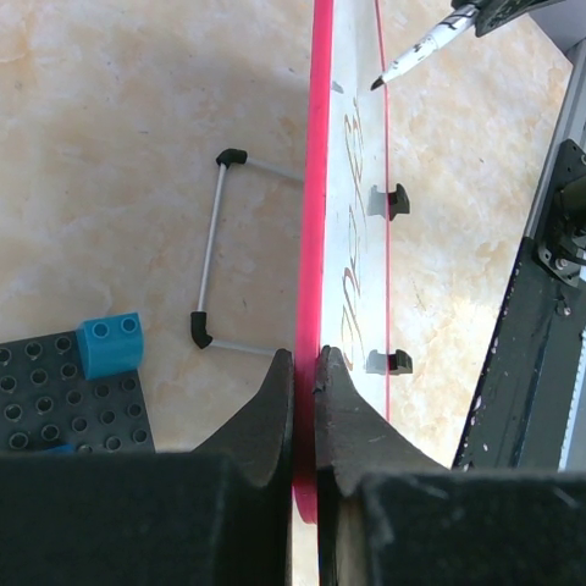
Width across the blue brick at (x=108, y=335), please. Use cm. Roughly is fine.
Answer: 3 centimeters.
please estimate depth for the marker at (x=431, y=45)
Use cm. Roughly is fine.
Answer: 24 centimeters.
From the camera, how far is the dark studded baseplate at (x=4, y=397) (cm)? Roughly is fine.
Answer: 29 centimeters.
